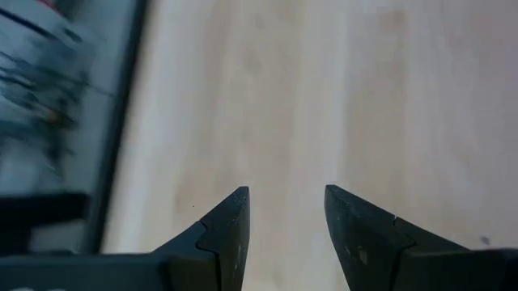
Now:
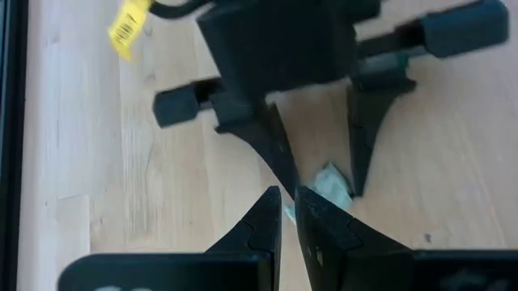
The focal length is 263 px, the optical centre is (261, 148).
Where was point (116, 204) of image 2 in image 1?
[204, 171]
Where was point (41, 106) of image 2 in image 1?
[153, 74]
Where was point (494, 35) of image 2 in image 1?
moved
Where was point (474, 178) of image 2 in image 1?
out of view
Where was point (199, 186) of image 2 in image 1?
[283, 173]
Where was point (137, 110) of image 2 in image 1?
[237, 94]
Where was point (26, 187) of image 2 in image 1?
[129, 140]
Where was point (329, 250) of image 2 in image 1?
on the gripper
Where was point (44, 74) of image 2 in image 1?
[159, 48]
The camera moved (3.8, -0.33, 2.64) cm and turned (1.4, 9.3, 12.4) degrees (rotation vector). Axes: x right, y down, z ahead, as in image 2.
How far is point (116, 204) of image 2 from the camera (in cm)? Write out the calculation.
Match in image 1: (204, 171)
Lens distortion: small
Corrected for the turn = (204, 171) rotated by (-1.4, -9.3, -12.4) degrees = (165, 196)
Shift in x = 165 - 116 = 49 px
Pixels from centre = 165 - 261 = -96 px
Depth = (focal length * move right - pixels from centre * move ahead) / shift = (263 * 3.8 - (-96) * 2.64) / 49 = (999.4 - (-253.44)) / 49 = 1252.84 / 49 = 25.6 cm
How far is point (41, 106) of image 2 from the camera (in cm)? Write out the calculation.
Match in image 1: (153, 74)
Lens distortion: small
Corrected for the turn = (153, 74) rotated by (-1.4, -9.3, -12.4) degrees = (86, 106)
Shift in x = 86 - 41 = 45 px
Pixels from centre = 86 - 261 = -175 px
Depth = (focal length * move right - pixels from centre * move ahead) / shift = (263 * 3.8 - (-175) * 2.64) / 45 = (999.4 - (-462)) / 45 = 1461.4 / 45 = 32.5 cm
